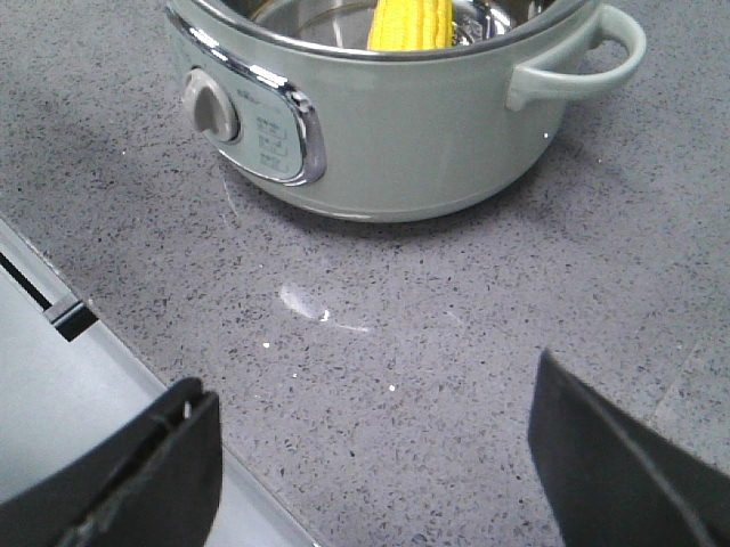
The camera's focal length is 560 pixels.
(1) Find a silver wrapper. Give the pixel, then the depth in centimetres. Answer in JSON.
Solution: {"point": null, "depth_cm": null}
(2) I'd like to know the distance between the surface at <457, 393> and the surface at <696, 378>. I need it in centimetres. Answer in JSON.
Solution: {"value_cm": 12.8}
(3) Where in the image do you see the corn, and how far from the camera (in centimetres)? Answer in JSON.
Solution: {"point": [416, 23], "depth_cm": 32.1}
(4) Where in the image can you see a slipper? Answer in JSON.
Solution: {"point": null}
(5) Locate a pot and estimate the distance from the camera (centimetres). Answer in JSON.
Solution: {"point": [398, 127], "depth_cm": 26.7}
